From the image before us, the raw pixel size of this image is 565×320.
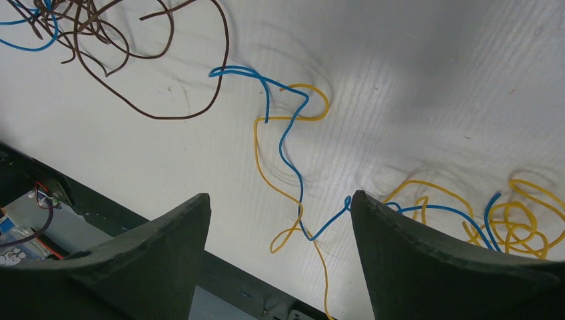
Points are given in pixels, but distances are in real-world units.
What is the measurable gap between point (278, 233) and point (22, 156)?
1.542 feet

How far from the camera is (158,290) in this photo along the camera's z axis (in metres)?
0.087

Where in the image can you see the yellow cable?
[256, 143]

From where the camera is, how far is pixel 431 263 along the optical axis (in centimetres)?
6.9

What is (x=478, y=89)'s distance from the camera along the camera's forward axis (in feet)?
0.473

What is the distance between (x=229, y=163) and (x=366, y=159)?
0.123 metres

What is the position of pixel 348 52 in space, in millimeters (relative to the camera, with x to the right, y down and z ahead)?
(36, -62, 160)

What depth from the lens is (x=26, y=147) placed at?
0.443 metres

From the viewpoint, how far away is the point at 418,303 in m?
0.076

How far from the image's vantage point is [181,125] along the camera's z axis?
25.7cm

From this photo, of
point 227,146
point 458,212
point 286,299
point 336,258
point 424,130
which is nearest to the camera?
point 424,130

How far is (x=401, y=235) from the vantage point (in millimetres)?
87

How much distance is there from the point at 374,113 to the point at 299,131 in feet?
0.180

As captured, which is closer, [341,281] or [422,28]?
[422,28]

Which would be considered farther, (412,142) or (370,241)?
(412,142)

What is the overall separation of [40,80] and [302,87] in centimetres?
30.8

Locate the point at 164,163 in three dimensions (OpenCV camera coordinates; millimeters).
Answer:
(-125, 1, 305)

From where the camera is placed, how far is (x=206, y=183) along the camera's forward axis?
293mm
